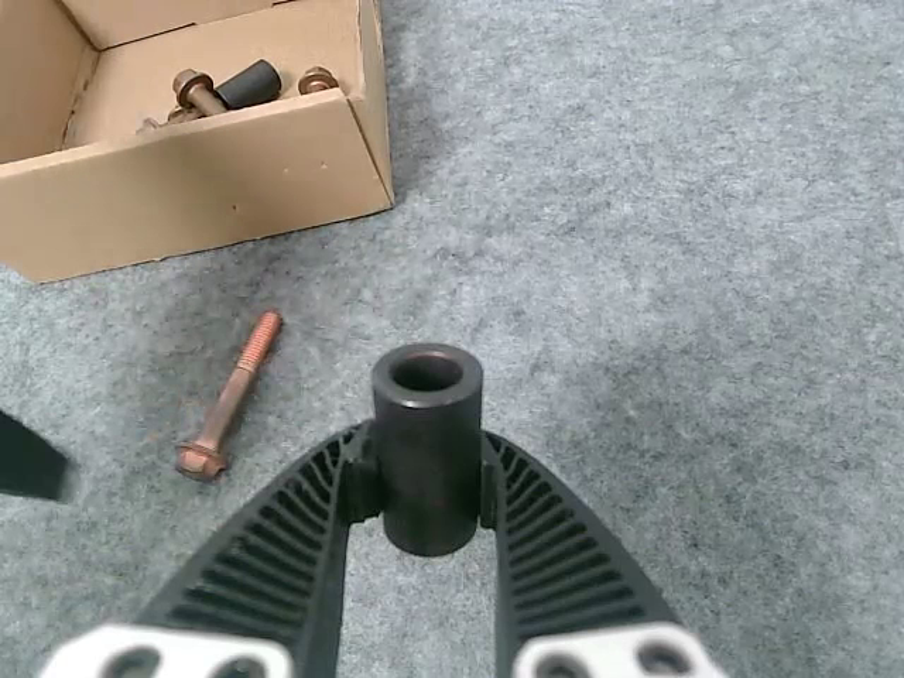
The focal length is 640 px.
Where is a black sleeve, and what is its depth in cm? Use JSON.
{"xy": [427, 445], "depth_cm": 11.4}
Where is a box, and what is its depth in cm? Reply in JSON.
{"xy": [213, 170], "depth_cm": 26.3}
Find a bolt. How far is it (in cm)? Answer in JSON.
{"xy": [229, 400], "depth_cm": 25.7}
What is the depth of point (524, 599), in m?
0.09
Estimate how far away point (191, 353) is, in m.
0.28
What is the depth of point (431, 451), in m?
0.12
